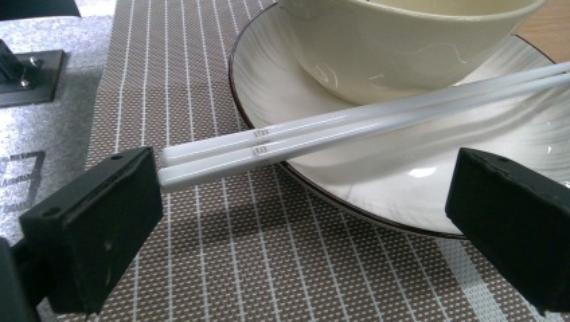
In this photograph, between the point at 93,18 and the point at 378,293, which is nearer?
the point at 378,293

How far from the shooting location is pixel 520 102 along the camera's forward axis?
0.547ft

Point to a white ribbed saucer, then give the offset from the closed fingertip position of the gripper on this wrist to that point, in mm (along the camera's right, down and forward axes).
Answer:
[282, 66], offset (-11, -59, 64)

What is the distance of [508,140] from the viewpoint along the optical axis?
6.15 inches

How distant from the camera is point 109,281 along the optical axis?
6.3 centimetres

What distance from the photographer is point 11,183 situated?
80.0 centimetres

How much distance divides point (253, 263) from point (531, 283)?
0.087m

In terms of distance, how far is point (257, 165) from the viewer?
0.104 meters

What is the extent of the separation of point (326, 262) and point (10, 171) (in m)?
1.059

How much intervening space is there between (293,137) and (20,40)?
1.541 m

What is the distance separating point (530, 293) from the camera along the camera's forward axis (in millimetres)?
62

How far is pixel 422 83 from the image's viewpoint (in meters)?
0.123

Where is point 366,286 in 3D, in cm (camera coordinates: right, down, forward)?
(3.2, 5.0, 11.6)

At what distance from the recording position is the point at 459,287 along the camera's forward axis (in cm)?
11.8

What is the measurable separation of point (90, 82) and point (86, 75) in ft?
0.151

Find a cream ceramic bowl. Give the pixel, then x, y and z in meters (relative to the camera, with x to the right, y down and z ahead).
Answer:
(403, 46), at (0.043, -0.042, 0.106)

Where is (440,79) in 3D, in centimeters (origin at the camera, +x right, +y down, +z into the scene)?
(6.6, -3.4, 12.3)

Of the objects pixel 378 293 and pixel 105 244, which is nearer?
pixel 105 244
